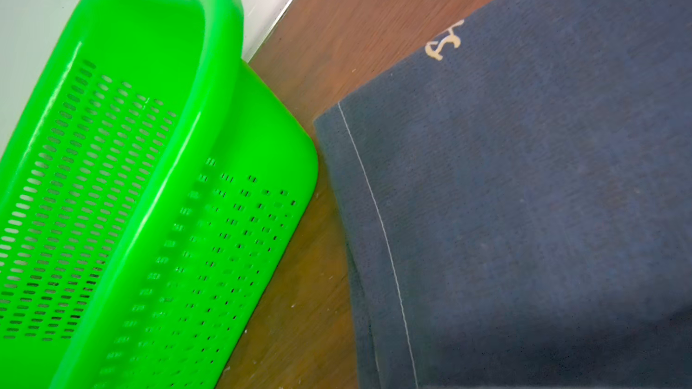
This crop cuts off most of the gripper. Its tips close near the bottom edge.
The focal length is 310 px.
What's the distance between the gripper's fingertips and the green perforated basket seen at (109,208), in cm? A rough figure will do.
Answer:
About 31 cm
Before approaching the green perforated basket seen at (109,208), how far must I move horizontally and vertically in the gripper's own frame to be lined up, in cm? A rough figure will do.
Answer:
Left 24 cm, down 4 cm
